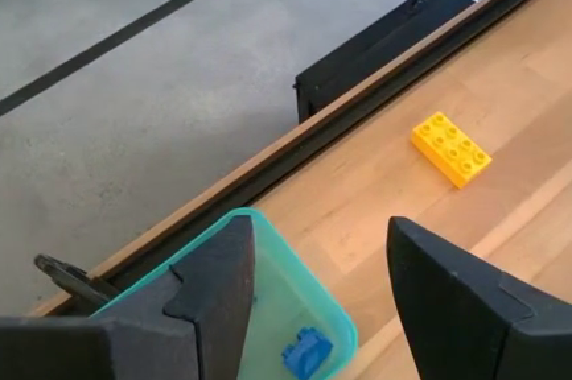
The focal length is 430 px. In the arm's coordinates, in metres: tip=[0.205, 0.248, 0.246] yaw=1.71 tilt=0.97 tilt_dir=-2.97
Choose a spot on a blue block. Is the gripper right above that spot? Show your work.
Blue block: pixel (305, 351)
Spot straight below the gripper: (313, 378)
Error right in the image ~ -0.004 m
Error up in the image ~ 0.014 m
Image right, in the arm's axes = (cos(yaw), sin(yaw)) = (cos(1.71), sin(1.71)) = (-0.139, 0.990)
Image up, in the arm's axes = (-sin(yaw), cos(yaw)) = (-0.990, -0.139)
Move = error right * image right + error up * image up = -0.004 * (-0.139, 0.990) + 0.014 * (-0.990, -0.139) = (-0.013, -0.006) m
New position = tip + move = (0.205, 0.248) + (-0.013, -0.006) = (0.192, 0.242) m
Distance to move = sqrt((-0.013)**2 + (-0.006)**2) = 0.014 m
Lined up (within 0.02 m)? 0.014 < 0.02, so yes
